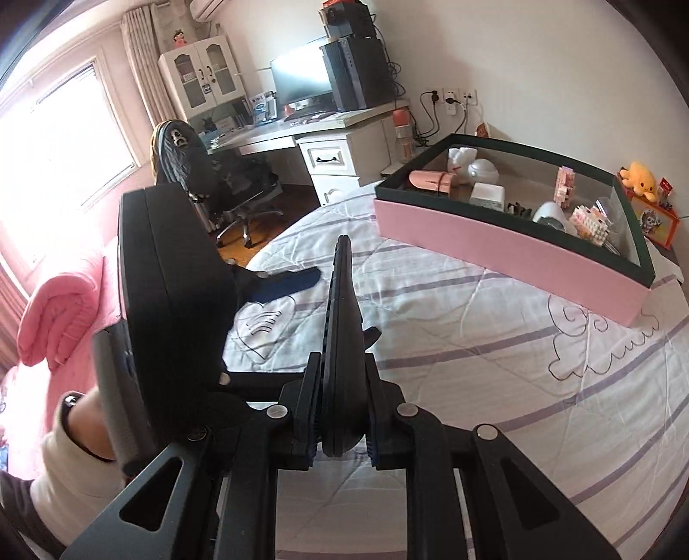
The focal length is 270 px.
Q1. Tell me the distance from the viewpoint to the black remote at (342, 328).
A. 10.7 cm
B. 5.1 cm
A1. A.

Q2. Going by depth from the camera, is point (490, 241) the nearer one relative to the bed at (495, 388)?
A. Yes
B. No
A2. B.

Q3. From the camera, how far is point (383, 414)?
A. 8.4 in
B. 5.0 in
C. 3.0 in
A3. C.

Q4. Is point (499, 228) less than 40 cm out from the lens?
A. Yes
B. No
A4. A.

